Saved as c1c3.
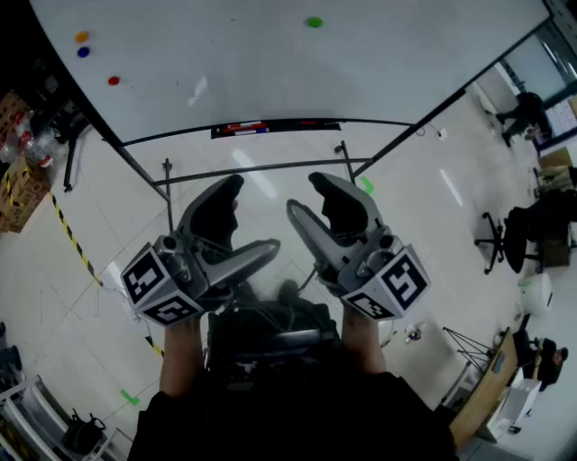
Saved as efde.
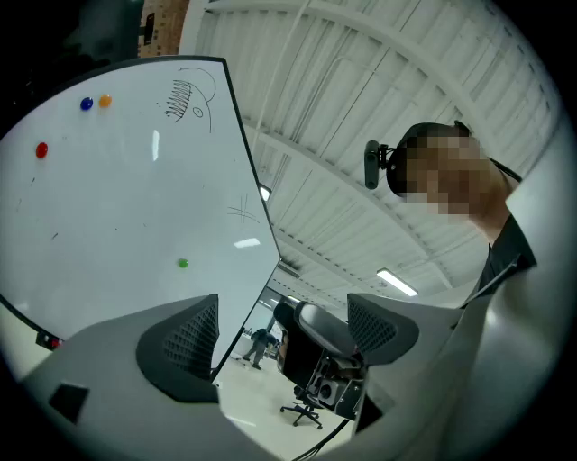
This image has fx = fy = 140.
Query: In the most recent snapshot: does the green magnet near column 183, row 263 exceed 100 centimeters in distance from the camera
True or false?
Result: False
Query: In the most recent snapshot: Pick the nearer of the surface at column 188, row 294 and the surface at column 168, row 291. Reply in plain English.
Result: Between the surface at column 188, row 294 and the surface at column 168, row 291, the one more in the foreground is the surface at column 168, row 291.
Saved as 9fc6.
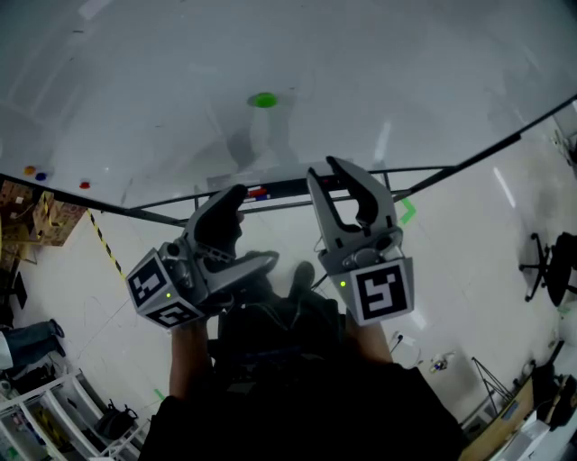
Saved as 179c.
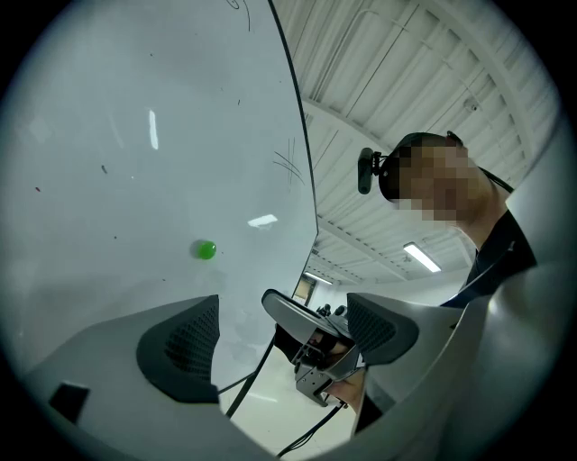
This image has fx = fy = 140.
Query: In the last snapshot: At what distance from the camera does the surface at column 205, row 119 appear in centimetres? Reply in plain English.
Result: The distance between the lens and the surface at column 205, row 119 is 13.5 centimeters.
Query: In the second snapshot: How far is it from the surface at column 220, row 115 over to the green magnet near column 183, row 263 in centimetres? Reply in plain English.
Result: The direct distance between the surface at column 220, row 115 and the green magnet near column 183, row 263 works out to 53.9 centimeters.
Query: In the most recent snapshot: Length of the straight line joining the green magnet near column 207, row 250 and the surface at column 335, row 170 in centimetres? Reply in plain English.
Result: The segment joining the green magnet near column 207, row 250 and the surface at column 335, row 170 has a length of 200.5 centimeters.
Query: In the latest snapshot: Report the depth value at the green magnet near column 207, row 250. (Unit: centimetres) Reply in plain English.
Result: The depth of the green magnet near column 207, row 250 is 19.4 centimeters.
